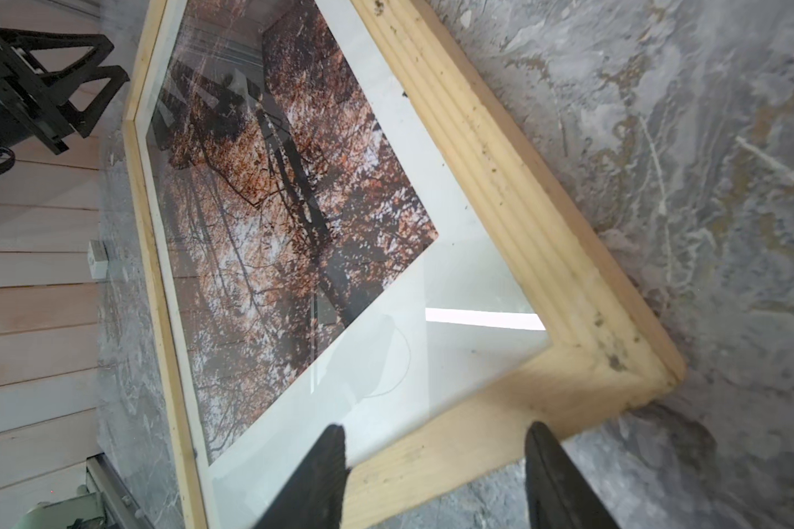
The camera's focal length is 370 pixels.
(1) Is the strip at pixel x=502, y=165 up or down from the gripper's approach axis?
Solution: Up.
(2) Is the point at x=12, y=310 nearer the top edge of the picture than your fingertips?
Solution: Yes.
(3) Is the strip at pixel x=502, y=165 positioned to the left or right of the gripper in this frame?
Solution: Right.
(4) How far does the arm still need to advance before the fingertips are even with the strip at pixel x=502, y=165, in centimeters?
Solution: 5.0 centimeters.
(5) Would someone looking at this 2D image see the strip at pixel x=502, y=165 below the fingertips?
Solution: No.
